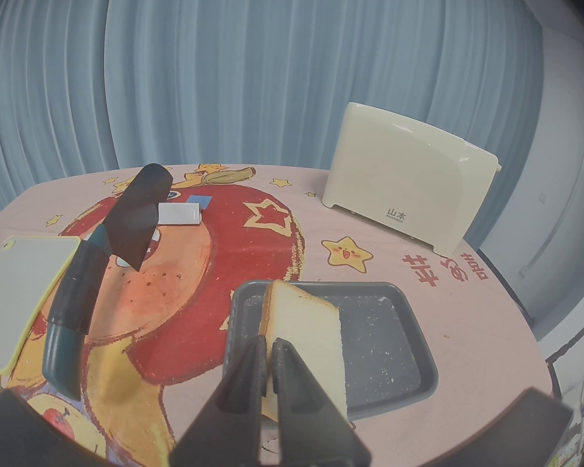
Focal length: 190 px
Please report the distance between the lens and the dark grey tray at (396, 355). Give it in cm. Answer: 12.8 cm
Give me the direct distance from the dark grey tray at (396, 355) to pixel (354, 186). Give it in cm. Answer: 21.9 cm
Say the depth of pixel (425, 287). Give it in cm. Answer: 19.7 cm
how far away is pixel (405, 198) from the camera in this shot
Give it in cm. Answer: 24.1 cm
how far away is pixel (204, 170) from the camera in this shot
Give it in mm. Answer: 378 mm
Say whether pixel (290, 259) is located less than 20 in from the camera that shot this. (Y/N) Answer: Y
